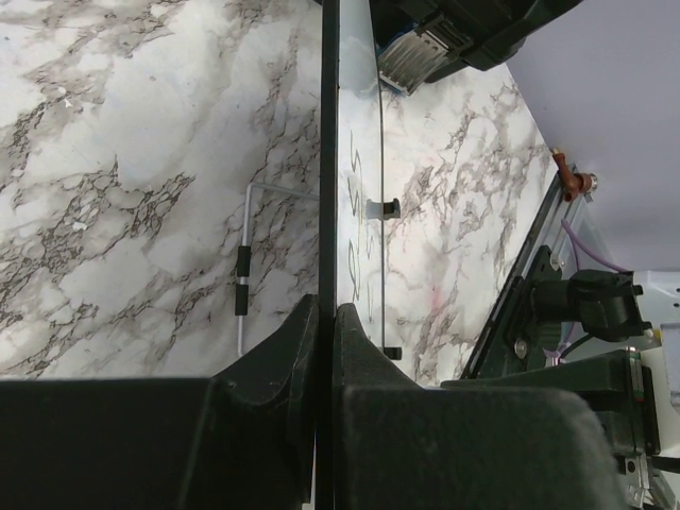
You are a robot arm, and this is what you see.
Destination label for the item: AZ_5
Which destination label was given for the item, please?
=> AZ_5
how far away is pixel (x=570, y=122) from the camera in this shot
No need to be exact. Tell me briefly.
=> 72 cm or so.
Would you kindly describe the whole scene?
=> The view looks down on a pale surface with grey-brown marble veining, with dark gripper parts filling the bottom of the frame. A thin, pale bent rod lies to the left of centre, and a tall upright strip or panel runs up the middle. Black equipment appears at the top and along the right, with a purple cable and an orange-brown fitting near a plain light surface.
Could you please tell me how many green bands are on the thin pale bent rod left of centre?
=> The bands are black, not green; there are two.
Taking the point @ (x=242, y=279) as the closer one, how much farther is pixel (x=395, y=109)? No need to be exact. Tell me briefly.
=> Looks like 15 cm.
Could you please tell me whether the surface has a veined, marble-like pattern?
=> Yes, it does.
